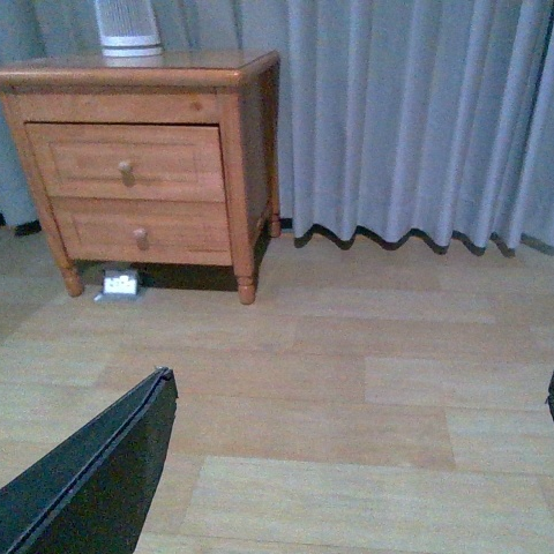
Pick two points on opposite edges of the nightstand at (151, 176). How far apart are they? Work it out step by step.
Actual span ≈ 53.0 cm
Opposite edges: (27, 178), (275, 176)
Span in pixels = √((275 - 27)² + (178 - 176)²) = 248 px
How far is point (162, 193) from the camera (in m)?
0.891
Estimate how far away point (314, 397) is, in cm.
82.7
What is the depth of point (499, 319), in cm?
103.0
